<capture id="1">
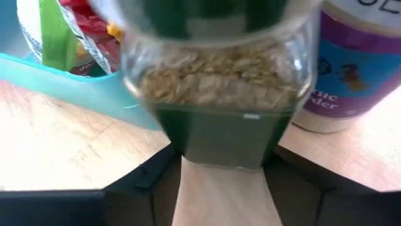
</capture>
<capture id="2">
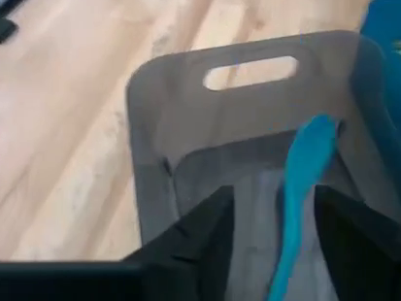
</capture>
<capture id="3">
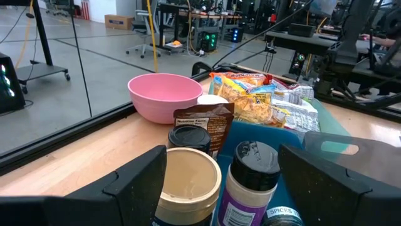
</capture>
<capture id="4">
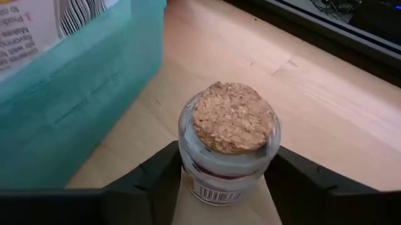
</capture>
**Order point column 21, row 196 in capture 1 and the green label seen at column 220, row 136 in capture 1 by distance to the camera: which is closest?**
Point column 21, row 196 in capture 1.

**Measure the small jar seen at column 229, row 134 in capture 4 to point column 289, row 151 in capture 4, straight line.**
Approx. 4 centimeters.

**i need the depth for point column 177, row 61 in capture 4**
Approx. 18 centimeters.

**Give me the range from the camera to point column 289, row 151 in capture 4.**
Approx. 9 centimeters.

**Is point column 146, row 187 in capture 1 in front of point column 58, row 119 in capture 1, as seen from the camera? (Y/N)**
Y.

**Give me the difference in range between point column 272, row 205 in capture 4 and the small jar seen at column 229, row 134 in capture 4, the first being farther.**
Approx. 4 centimeters.

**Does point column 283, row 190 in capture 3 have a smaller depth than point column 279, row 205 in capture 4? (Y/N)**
N.

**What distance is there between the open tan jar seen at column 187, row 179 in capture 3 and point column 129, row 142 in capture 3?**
Approx. 21 centimeters.

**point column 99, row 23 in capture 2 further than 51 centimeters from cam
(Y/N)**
N.

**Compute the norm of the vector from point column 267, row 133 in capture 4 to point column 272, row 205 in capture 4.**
Approx. 6 centimeters.

